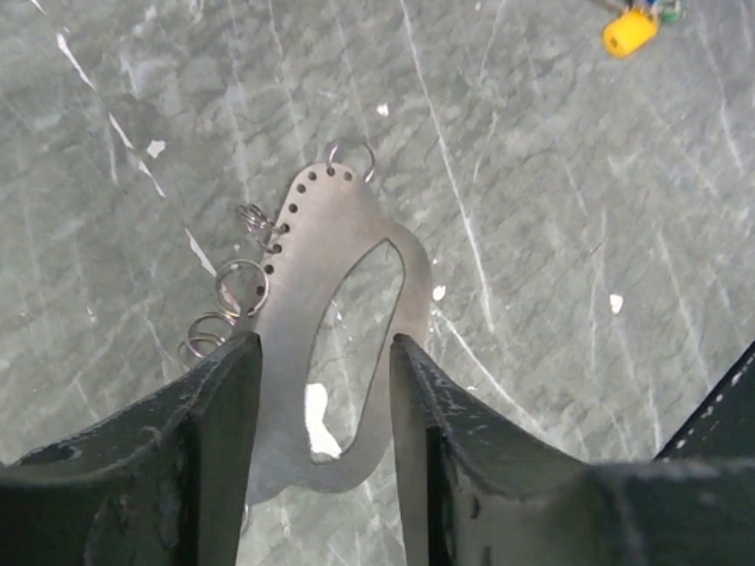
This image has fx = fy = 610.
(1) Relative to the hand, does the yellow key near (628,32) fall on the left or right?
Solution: For the yellow key near (628,32), it's right.
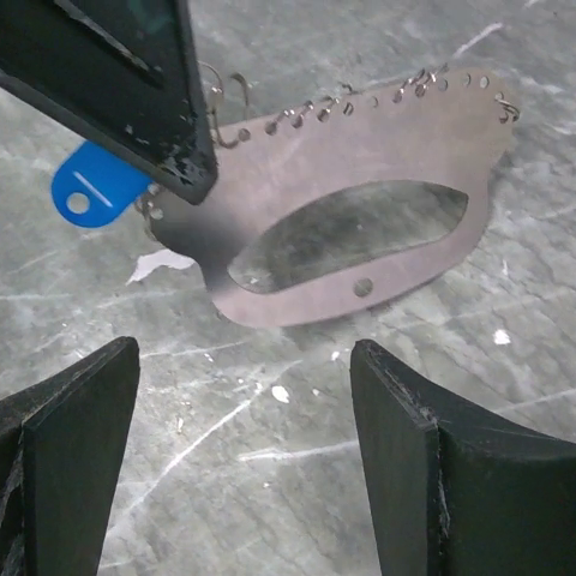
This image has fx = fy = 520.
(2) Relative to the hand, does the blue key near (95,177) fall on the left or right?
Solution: For the blue key near (95,177), it's left.
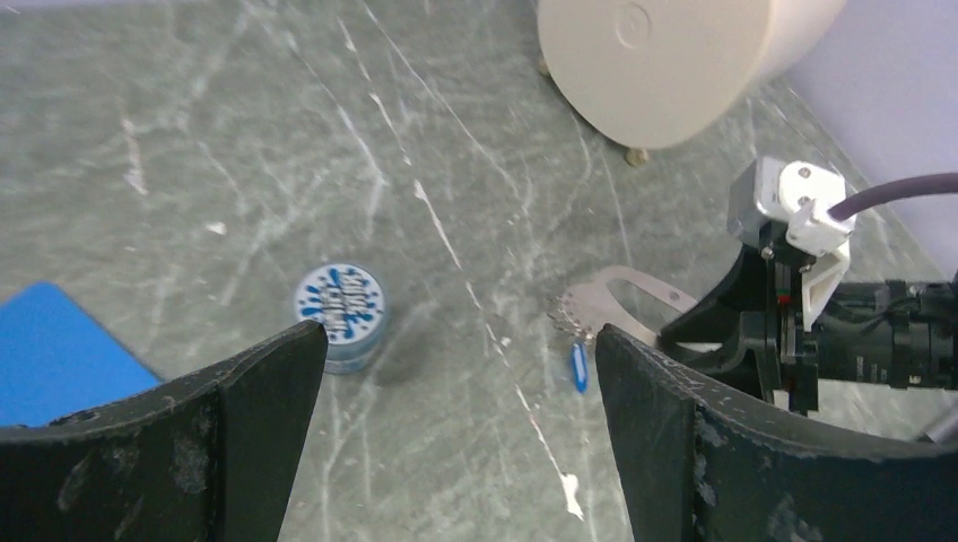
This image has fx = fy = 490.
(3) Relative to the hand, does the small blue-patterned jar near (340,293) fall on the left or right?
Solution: For the small blue-patterned jar near (340,293), it's left.
